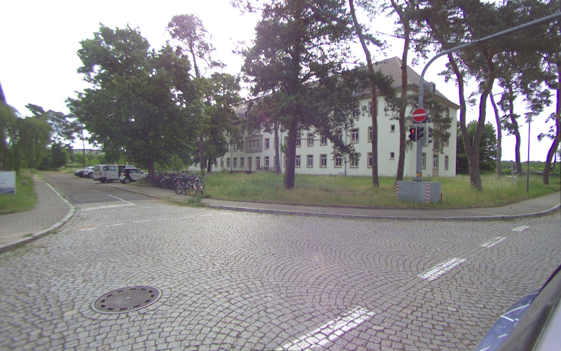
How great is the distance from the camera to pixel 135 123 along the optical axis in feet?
81.5

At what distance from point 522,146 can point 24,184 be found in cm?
5226

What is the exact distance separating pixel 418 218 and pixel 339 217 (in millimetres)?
2749

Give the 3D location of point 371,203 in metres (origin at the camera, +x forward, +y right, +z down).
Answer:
(12.13, 3.96, 1.25)

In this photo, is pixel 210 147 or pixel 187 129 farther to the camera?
pixel 210 147

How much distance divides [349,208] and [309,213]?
2.01m

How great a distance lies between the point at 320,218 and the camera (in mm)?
9347

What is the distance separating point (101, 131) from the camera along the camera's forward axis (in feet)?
71.2

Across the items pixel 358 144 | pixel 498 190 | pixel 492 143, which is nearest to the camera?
pixel 498 190

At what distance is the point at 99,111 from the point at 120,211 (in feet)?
50.6

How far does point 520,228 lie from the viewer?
808 cm

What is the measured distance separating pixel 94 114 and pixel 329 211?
20412 millimetres

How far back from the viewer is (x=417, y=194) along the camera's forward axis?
41.2 ft

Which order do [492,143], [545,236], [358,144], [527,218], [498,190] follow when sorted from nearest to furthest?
[545,236] → [527,218] → [498,190] → [358,144] → [492,143]

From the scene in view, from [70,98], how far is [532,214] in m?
28.7

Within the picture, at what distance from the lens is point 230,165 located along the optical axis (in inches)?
2691

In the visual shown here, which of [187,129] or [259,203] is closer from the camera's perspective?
[259,203]

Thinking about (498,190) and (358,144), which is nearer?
(498,190)

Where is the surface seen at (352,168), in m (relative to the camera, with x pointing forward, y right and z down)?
(42.75, 11.21, -0.55)

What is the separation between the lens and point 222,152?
2391 inches

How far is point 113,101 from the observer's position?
77.6ft

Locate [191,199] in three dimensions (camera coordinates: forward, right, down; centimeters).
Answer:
(1318, -389, 120)

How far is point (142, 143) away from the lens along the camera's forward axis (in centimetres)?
2349
